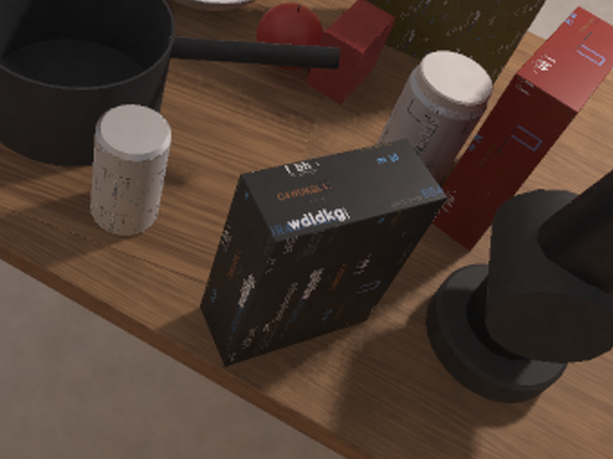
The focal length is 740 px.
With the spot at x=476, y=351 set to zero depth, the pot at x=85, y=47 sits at 13 cm.
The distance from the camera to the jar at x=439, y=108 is 73 cm.
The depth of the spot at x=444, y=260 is 80 cm.
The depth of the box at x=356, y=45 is 83 cm.
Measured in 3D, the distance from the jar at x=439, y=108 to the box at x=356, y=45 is 15 cm.
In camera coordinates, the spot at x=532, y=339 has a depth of 64 cm.
